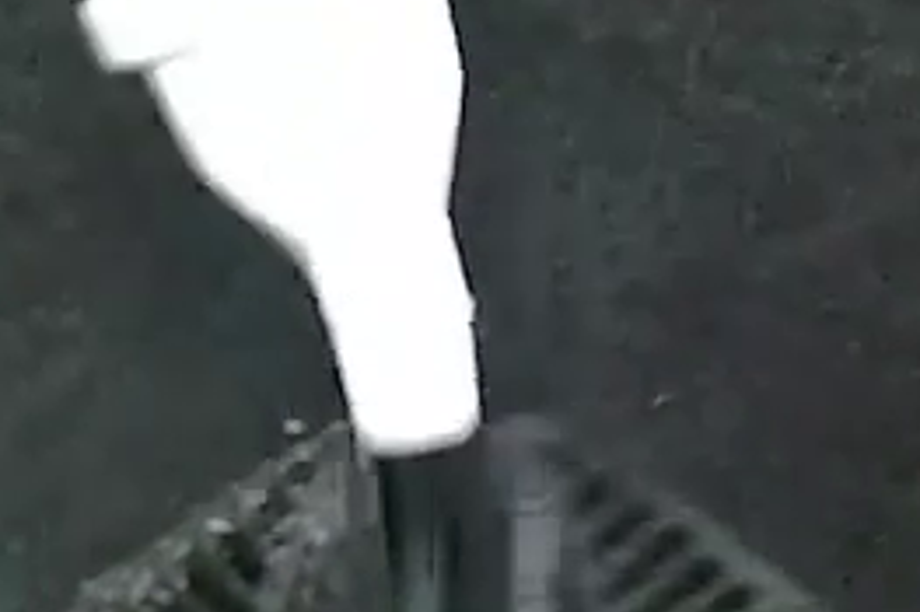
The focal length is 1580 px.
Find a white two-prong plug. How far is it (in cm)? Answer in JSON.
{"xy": [292, 47], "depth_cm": 11.0}
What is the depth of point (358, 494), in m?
0.118
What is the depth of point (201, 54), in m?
0.110
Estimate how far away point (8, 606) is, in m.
0.127
